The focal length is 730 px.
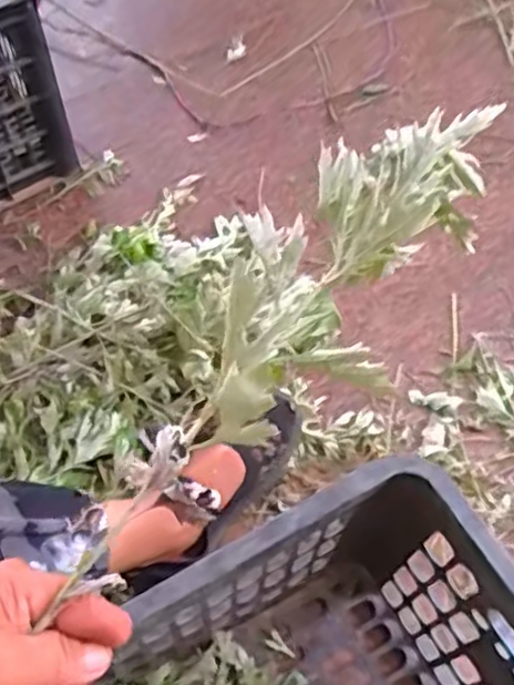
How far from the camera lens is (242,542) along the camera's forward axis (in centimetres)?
47.8

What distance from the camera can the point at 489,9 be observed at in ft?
3.75

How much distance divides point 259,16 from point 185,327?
599mm

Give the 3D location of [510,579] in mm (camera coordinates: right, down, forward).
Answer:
(157, 148, 476)

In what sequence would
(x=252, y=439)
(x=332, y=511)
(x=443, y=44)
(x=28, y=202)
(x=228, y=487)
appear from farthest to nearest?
(x=443, y=44) > (x=28, y=202) > (x=228, y=487) > (x=332, y=511) > (x=252, y=439)

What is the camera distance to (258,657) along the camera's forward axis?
0.67m

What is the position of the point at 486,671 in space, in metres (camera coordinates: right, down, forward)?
(0.164, 0.237, 0.550)

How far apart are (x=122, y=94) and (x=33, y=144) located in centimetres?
20.0

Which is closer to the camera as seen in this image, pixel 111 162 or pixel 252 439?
pixel 252 439

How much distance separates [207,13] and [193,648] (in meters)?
0.89

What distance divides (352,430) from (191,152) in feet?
1.45

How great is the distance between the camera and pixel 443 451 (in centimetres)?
80.1

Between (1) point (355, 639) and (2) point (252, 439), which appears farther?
(1) point (355, 639)

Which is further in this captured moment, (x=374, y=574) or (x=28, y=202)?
(x=28, y=202)

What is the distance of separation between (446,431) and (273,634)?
0.29 meters

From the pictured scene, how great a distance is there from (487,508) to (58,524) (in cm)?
46.0

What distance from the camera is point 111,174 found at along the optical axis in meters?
0.97

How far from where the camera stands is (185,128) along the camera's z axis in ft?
3.28

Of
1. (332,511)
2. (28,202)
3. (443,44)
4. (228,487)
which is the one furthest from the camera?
(443,44)

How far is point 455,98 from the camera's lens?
105.8 cm

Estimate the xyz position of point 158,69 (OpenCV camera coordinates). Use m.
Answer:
(-0.146, -0.403, 1.061)

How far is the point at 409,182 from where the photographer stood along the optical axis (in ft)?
1.19

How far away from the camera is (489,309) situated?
2.938 ft
